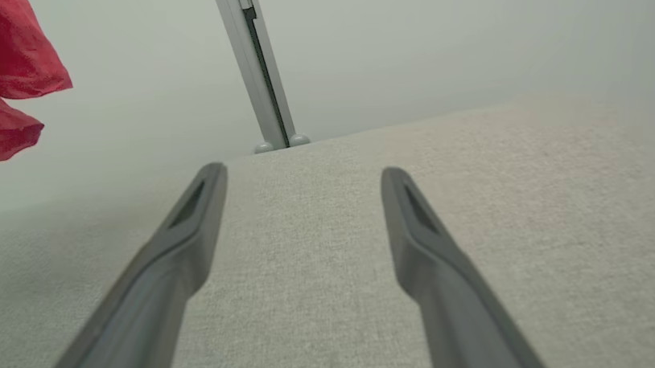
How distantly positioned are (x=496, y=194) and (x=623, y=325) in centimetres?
11.6

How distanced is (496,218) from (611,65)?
1.935 feet

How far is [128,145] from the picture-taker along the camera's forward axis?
0.754 meters

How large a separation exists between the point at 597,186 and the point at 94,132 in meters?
0.798

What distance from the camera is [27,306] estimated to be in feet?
0.975

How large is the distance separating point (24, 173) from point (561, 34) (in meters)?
1.063

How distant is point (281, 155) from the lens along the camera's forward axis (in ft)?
1.432

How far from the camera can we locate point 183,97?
70.3 cm

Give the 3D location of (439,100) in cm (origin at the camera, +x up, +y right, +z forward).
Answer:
(15.1, 20.1, 71.1)

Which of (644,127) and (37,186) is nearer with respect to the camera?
(644,127)

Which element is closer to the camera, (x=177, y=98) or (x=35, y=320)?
(x=35, y=320)

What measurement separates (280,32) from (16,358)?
557 millimetres

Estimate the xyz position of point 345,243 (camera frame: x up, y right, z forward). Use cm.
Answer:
(-4.2, 1.2, 28.1)

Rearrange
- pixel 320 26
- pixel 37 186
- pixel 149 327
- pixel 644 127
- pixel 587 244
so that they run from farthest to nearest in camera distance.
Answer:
1. pixel 37 186
2. pixel 320 26
3. pixel 644 127
4. pixel 587 244
5. pixel 149 327

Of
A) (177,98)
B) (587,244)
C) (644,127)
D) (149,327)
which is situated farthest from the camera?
(177,98)

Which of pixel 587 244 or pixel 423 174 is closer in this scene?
pixel 587 244

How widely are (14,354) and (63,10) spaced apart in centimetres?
59.6

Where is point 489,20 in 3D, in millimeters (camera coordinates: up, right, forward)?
(267, 264, 634)

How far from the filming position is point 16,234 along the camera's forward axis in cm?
41.3

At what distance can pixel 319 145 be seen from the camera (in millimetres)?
440

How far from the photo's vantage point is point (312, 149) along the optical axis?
0.436 meters

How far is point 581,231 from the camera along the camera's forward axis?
25.1 cm

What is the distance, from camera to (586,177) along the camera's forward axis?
29.3cm
